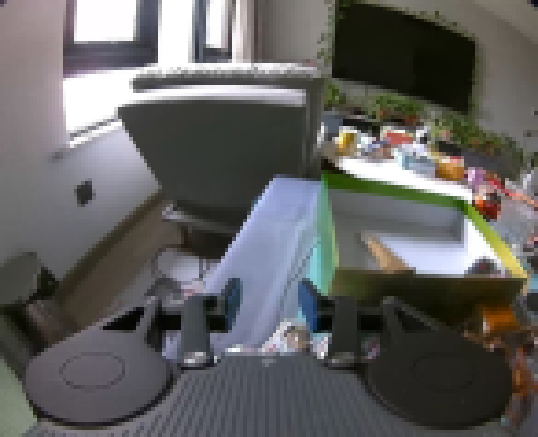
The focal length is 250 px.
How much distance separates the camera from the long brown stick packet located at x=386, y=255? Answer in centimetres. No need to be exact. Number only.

22

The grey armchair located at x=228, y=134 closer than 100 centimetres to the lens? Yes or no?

Yes.

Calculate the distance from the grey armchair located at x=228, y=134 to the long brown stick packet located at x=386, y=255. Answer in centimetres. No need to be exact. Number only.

51

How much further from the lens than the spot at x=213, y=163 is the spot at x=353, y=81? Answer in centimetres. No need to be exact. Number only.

139

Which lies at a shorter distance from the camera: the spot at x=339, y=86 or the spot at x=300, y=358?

spot at x=300, y=358

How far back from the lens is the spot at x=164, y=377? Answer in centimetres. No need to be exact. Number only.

5

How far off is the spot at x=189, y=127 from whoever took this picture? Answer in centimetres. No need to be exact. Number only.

60

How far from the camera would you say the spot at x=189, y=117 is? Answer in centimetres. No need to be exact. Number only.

57

